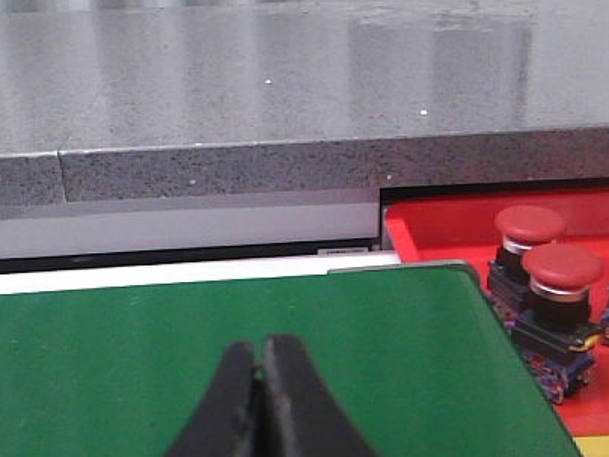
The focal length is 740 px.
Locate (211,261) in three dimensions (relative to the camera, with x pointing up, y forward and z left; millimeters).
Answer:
(-25, 556, 70)

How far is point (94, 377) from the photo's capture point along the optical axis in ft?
1.03

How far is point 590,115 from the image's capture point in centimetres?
53.0

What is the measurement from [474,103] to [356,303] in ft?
0.85

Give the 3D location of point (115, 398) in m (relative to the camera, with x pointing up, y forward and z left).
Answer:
(-0.069, 0.302, 0.077)

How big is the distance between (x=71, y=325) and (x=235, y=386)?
0.27 metres

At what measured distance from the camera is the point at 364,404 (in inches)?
11.67

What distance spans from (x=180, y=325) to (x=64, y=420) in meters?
0.07

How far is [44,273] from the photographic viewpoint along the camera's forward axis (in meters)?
0.54

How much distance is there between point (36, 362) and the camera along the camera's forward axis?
32.4 cm

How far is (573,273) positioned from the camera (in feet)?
1.21

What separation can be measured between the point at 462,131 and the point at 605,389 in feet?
0.61

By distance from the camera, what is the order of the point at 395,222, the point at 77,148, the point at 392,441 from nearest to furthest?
the point at 392,441 < the point at 77,148 < the point at 395,222

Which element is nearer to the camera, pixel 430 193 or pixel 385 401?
pixel 385 401

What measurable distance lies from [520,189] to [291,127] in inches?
6.63

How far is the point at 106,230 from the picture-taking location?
0.53 meters

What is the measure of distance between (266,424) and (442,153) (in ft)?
1.43

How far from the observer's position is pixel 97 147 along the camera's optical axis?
0.50m

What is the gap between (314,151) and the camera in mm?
503

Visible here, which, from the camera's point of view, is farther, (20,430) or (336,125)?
(336,125)

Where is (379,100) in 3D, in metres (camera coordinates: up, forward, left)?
(0.099, 0.574, -0.058)

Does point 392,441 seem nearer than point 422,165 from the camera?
Yes

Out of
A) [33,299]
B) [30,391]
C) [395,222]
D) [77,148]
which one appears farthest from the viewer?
[395,222]
